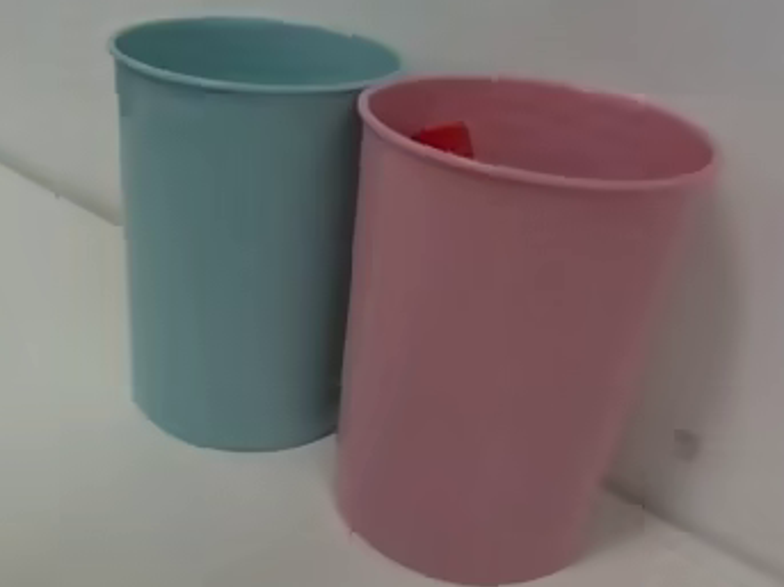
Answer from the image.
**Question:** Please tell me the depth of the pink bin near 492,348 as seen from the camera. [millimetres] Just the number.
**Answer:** 397

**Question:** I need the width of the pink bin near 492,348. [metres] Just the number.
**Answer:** 0.141

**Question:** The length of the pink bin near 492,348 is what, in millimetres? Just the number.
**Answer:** 263

